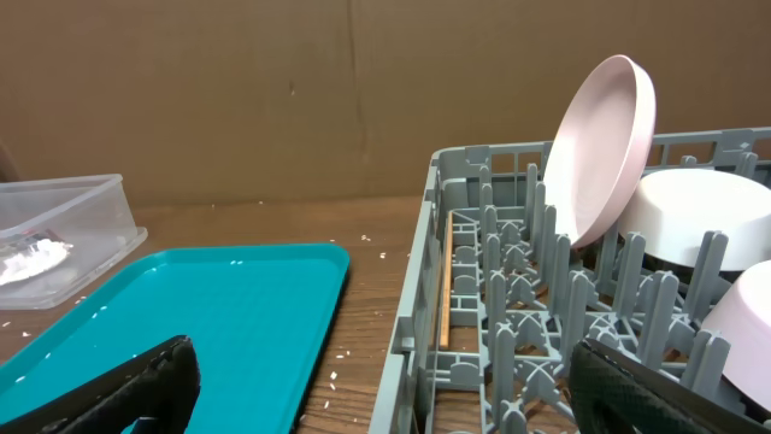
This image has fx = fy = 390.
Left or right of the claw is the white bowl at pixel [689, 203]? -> I'm going with right.
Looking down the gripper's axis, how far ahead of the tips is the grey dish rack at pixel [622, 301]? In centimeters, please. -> About 19 cm, forward only.
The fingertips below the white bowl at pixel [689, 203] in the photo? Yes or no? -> Yes.
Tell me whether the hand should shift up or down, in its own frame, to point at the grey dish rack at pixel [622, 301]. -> To aim directly at the grey dish rack at pixel [622, 301], the end effector must shift, in its own frame, down.
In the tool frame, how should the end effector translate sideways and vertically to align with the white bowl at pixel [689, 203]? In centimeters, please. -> To line the gripper up with the white bowl at pixel [689, 203] in its own frame, it should move 25 cm to the right and 5 cm down.
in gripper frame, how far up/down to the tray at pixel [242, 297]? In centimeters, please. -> For the arm to point straight at the tray at pixel [242, 297], its up/down shift in the end effector's frame is 19 cm down.
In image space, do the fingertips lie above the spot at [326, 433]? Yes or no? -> Yes.
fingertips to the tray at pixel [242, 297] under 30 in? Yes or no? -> yes
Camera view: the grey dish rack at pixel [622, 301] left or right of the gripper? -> For the grey dish rack at pixel [622, 301], it's right.
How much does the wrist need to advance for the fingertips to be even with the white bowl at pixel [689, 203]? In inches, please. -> Around 9 in to go.
